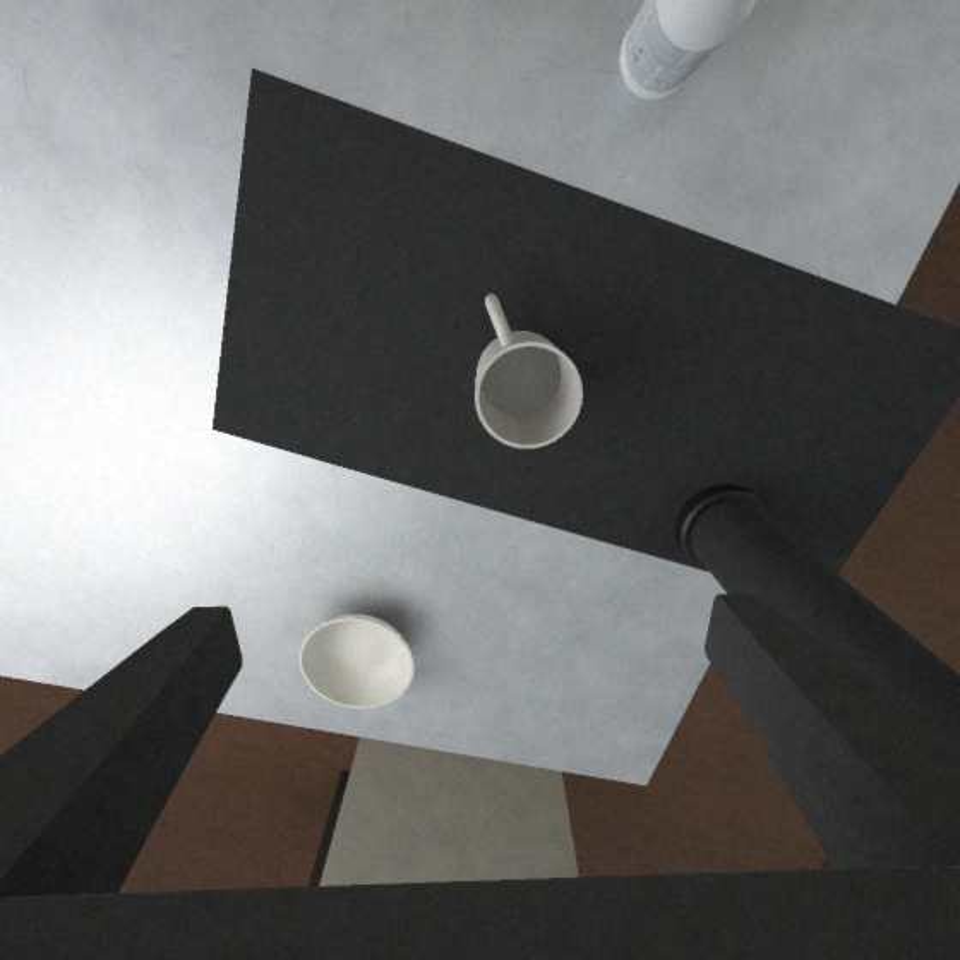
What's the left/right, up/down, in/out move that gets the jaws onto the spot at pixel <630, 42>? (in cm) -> The fingertips need to go 11.2 cm right, 22.7 cm up and 32.9 cm forward.
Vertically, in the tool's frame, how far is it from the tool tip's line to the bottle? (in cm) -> 20.6 cm up in the tool frame.
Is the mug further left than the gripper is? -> Nope
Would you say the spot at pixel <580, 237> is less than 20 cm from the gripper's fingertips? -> Nope
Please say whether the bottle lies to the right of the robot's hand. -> Yep
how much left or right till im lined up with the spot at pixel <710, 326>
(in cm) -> Approximately 21.1 cm right.
